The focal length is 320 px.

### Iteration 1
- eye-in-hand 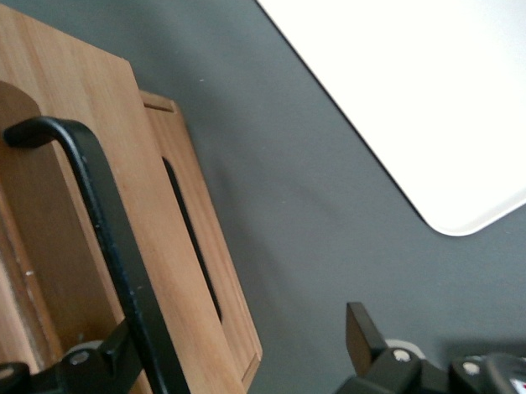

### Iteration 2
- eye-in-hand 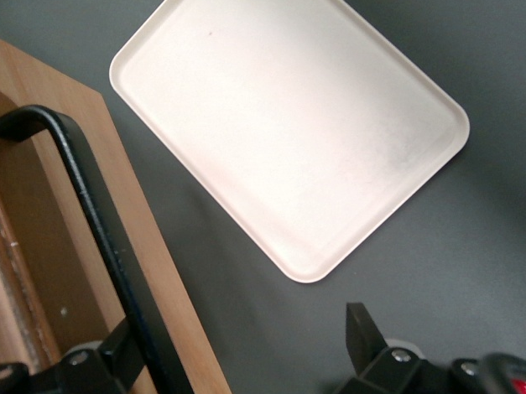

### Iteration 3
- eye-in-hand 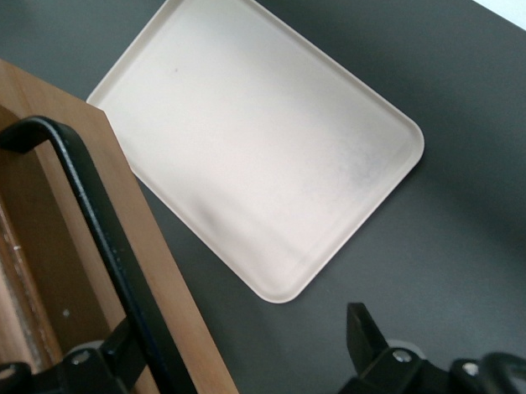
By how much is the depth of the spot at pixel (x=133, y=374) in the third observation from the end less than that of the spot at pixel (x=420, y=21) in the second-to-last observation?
10 in
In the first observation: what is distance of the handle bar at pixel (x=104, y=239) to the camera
5 in
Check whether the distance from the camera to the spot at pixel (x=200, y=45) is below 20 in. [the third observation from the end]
Yes
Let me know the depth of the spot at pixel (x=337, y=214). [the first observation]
15 in
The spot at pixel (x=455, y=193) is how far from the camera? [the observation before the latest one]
14 in
